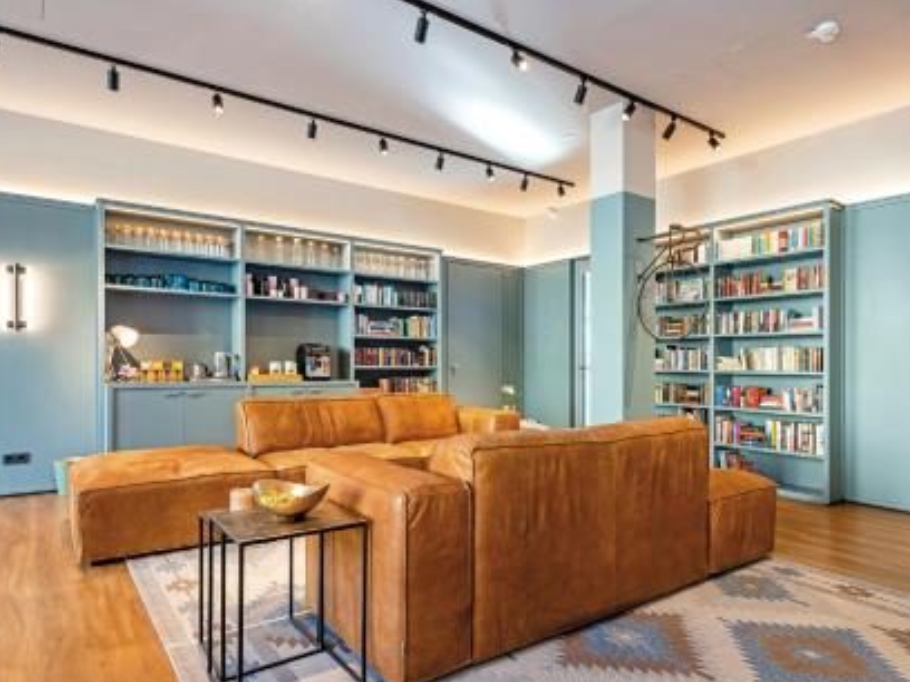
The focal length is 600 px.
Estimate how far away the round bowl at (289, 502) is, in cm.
197.9
